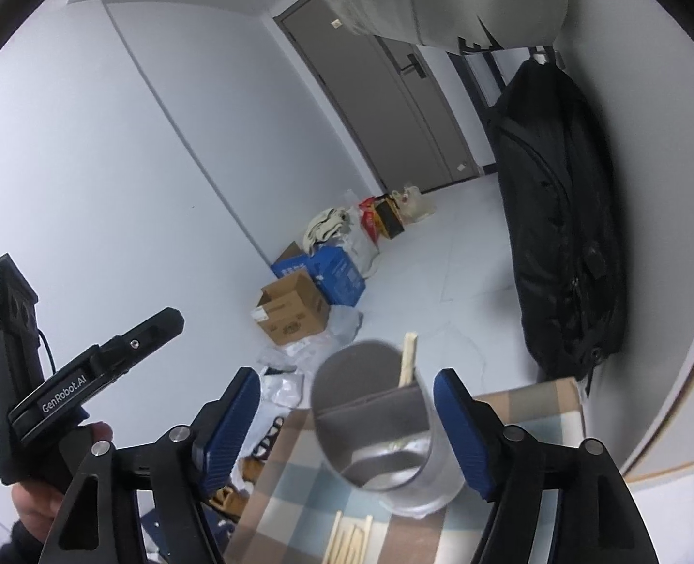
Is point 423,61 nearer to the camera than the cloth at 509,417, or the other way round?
the cloth at 509,417
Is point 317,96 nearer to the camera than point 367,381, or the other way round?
point 367,381
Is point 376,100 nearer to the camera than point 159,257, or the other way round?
point 159,257
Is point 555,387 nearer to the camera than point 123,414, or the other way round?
point 555,387
